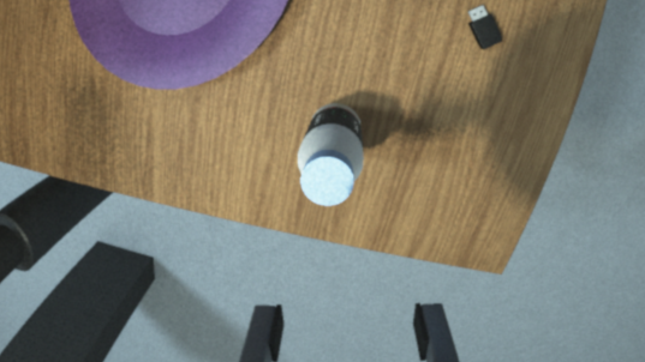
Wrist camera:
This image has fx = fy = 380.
Advance the TCP 100 millimetres along its approach direction: would it remain short of the plug at (484, 28)? Return a boolean.
True
Report the horizontal and vertical correction that brings the gripper in line with the point at (51, 2). No need to be exact.
289 millimetres left and 160 millimetres up in the gripper's own frame.
In the picture from the camera on the wrist, what's the up/down difference between the bottle at (330, 155) and the gripper's direction line? No need to be exact.
30 millimetres up in the tool frame.
If I wanted my jaws lined up with the point at (475, 56), how far would I slide sideways? No need to be exact.
Best guess: 106 millimetres right.
